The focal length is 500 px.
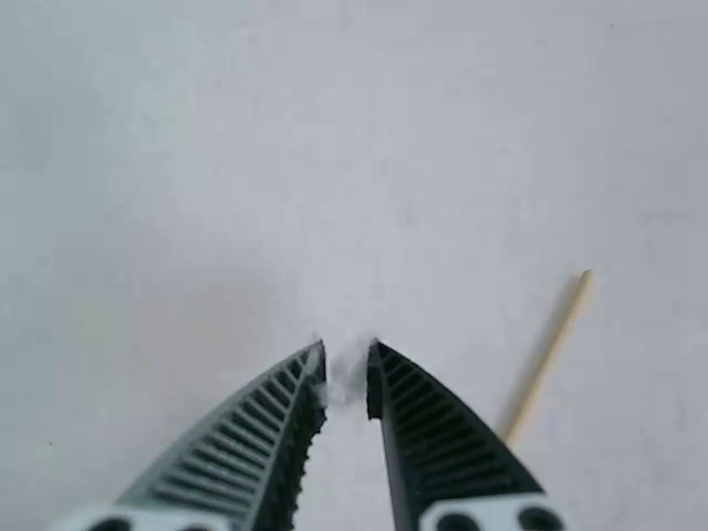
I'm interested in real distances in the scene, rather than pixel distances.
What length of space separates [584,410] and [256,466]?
0.130m

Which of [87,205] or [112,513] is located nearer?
[112,513]

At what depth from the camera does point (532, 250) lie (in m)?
0.183

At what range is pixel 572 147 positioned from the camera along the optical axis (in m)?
0.191

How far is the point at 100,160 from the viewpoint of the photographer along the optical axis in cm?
18.9

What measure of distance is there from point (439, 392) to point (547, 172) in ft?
0.378

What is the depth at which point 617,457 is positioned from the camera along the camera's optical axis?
0.564ft

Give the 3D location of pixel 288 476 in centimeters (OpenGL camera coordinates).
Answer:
(-1.0, -4.0, -9.4)

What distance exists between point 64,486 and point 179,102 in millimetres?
142

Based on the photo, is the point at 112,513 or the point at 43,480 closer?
the point at 112,513

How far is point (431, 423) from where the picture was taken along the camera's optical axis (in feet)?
0.325

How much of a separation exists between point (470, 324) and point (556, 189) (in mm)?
61

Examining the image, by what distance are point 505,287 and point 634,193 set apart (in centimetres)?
6.2

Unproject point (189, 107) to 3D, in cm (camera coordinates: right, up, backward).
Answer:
(-5.9, 5.8, -19.3)

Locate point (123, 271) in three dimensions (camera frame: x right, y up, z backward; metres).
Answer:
(-0.079, -0.004, -0.182)

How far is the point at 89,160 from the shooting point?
18.9 cm

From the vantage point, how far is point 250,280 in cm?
18.0

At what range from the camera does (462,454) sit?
9.1 centimetres

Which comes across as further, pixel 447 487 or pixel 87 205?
pixel 87 205

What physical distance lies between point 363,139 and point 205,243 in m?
0.071

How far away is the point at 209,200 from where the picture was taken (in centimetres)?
18.7
